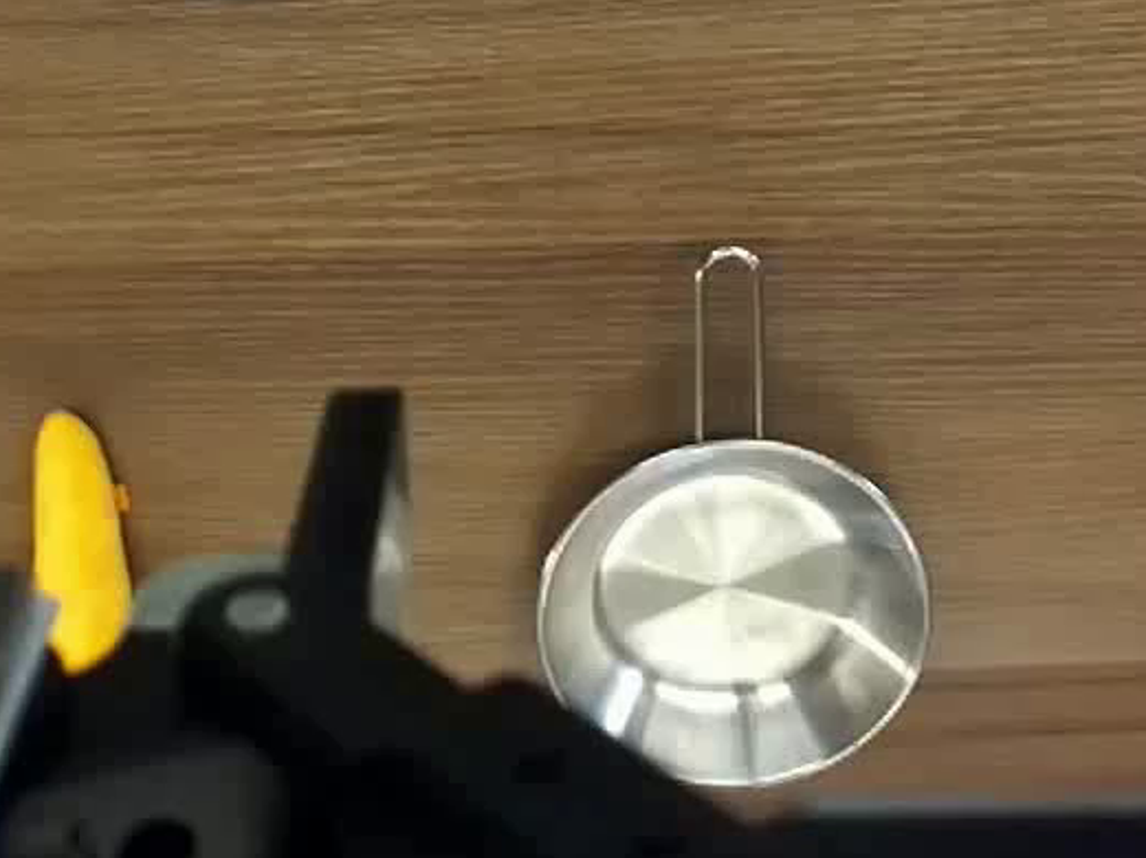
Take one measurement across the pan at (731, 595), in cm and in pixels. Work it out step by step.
Physical size ≈ 11.7 cm
Edge pixels: (629, 468), (929, 625)
Size in the image = √((929 - 629)² + (625 - 468)²) = 339 px
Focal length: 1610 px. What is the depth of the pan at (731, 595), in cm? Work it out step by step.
Distance = focal length × physical size / size in the image = 1610 × 11.7 / 339 = 55.6 cm
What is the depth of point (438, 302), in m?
0.550
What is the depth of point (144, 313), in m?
0.552
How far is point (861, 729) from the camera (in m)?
0.578
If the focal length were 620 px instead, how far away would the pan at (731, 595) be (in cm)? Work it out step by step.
Distance = focal length × physical size / size in the image = 620 × 11.7 / 339 = 21.4 cm
